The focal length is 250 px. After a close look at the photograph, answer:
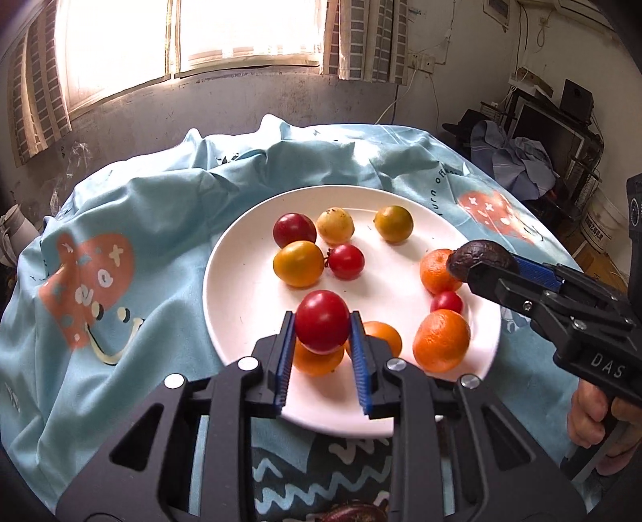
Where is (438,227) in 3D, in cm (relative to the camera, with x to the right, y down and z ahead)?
(13.2, -3.1, 25.4)

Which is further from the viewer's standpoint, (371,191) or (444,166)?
(444,166)

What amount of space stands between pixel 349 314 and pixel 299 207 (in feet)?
0.558

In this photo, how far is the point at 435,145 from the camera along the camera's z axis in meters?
0.458

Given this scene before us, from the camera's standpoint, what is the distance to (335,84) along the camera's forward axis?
81.4 cm

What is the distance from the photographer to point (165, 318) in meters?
0.167

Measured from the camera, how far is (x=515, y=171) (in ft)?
2.328

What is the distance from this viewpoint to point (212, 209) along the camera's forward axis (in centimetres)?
25.6

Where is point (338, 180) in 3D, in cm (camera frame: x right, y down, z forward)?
(2.1, -9.4, 30.0)

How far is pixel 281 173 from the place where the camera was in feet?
0.970

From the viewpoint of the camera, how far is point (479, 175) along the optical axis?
1.383 feet

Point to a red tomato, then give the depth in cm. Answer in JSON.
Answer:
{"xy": [322, 321], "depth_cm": 11.0}

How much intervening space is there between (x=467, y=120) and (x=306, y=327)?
120.8 centimetres

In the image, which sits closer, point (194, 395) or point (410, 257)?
point (194, 395)

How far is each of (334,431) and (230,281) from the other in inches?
5.44

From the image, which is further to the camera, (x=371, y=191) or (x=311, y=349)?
(x=371, y=191)

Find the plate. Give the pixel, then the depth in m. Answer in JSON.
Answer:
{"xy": [225, 289], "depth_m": 0.184}

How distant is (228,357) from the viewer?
0.134 metres
